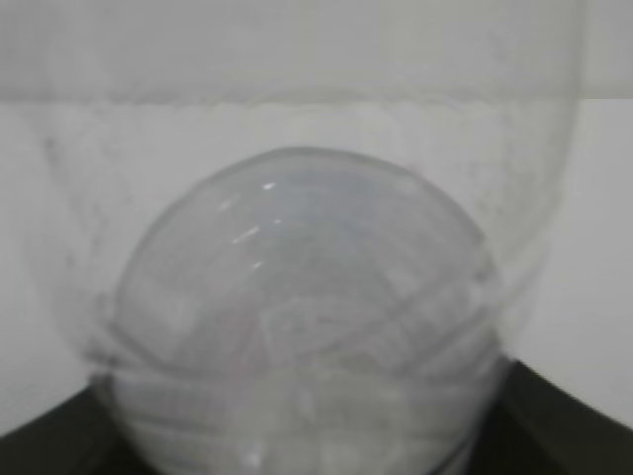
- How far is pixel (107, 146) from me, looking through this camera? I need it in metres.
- 0.355 metres or so.
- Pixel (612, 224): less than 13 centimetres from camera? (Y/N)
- N
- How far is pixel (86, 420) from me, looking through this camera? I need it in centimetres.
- 7.1 centimetres from the camera.
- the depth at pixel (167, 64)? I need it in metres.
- Its depth is about 0.398 metres.
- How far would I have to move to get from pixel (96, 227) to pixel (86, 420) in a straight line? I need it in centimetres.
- roughly 24.1 centimetres
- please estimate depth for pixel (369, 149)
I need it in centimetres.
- Pixel (369, 149) sits about 33.9 centimetres away.
